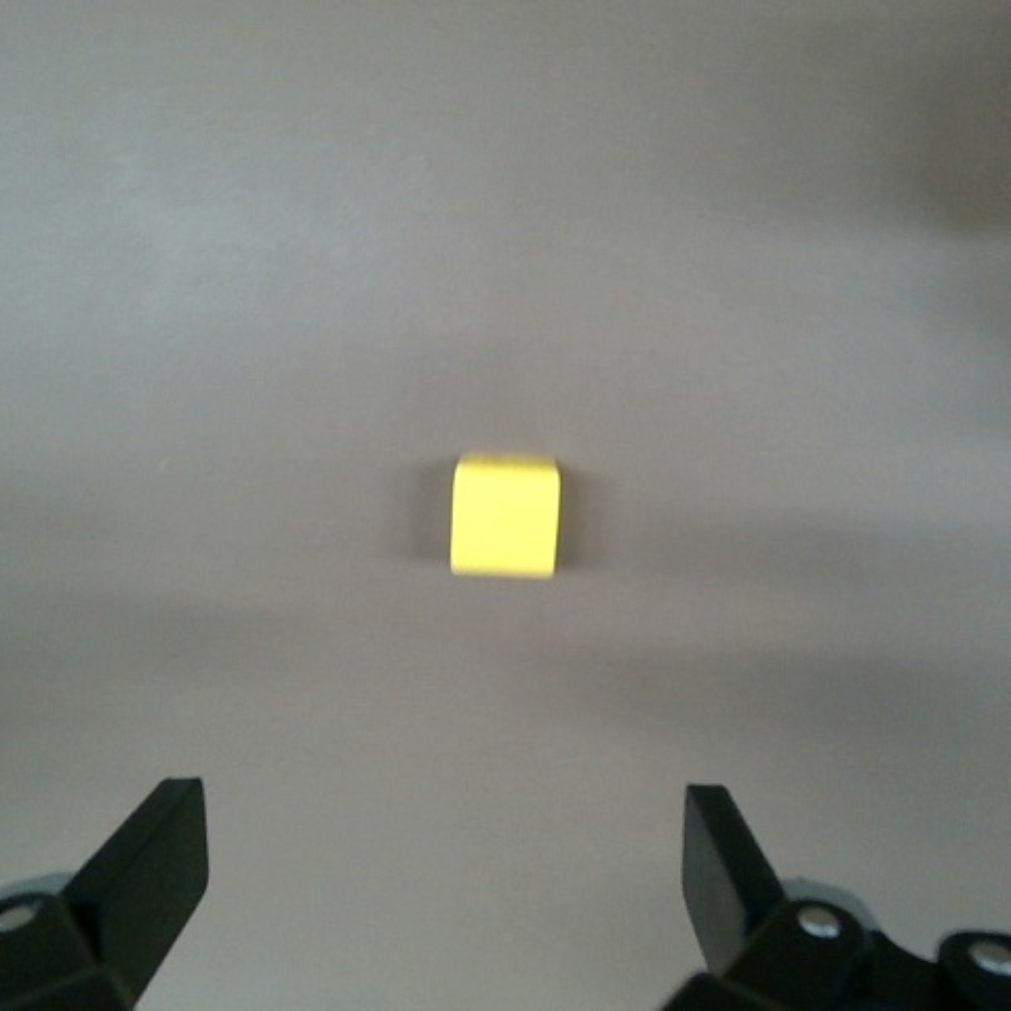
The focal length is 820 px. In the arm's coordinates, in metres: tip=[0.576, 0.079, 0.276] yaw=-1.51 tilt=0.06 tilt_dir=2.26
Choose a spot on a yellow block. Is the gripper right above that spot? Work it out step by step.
Yellow block: at (504, 525)
Spot straight below the gripper: (503, 562)
Gap right in the image ≈ 0.001 m
Gap up in the image ≈ 0.018 m
Image right, in the arm's axes = (cos(yaw), sin(yaw)) = (cos(-1.51), sin(-1.51)) = (0.061, -0.998)
Image up, in the arm's axes = (-sin(yaw), cos(yaw)) = (0.998, 0.061)
Move = gap right × image right + gap up × image up = 0.001 × (0.061, -0.998) + 0.018 × (0.998, 0.061) = (0.018, 0.000) m
Target = tip + move = (0.576, 0.079) + (0.018, 0.000) = (0.594, 0.079) m
Length of the move = √(0.018² + 0.000²) = 0.018 m
Lined up (within 0.02 m)? 0.018 < 0.02, so yes
